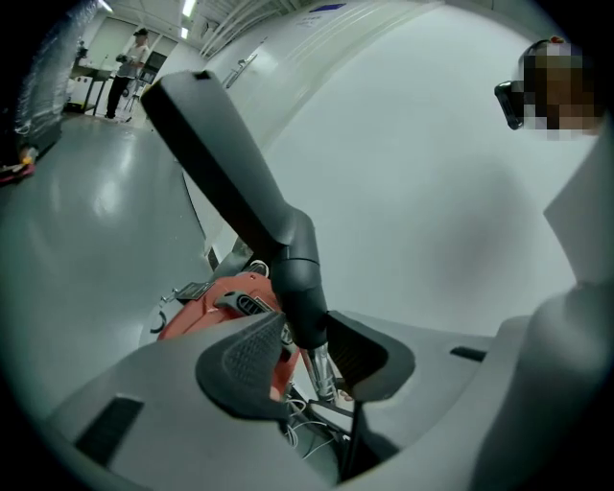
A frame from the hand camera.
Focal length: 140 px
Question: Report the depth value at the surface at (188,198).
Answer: 0.897 m

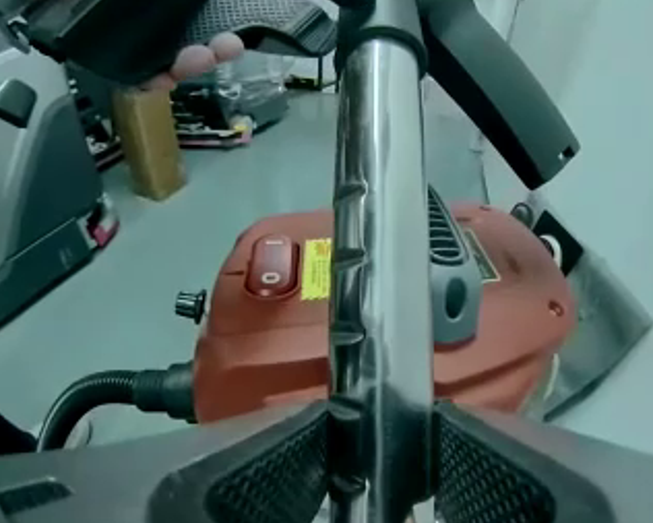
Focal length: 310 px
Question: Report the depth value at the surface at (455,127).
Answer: 2.224 m

